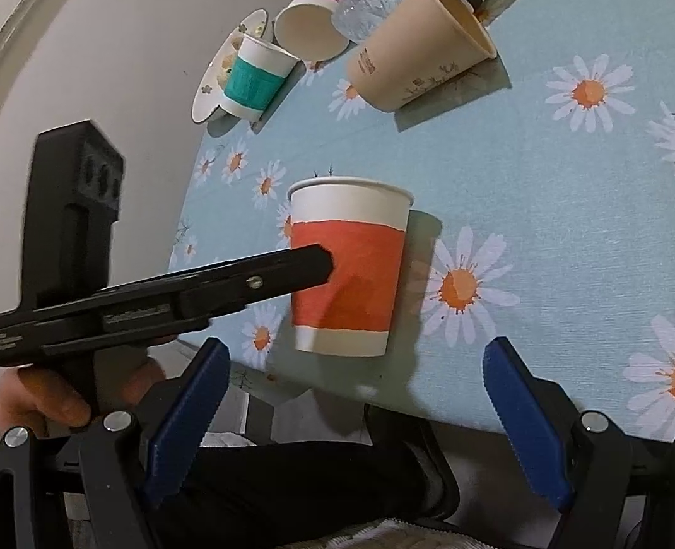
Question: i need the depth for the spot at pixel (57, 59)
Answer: Somewhere near 0.58 metres.

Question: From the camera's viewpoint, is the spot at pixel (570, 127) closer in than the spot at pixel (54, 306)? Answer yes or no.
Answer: No.

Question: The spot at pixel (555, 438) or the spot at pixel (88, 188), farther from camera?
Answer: The farther one is the spot at pixel (88, 188).

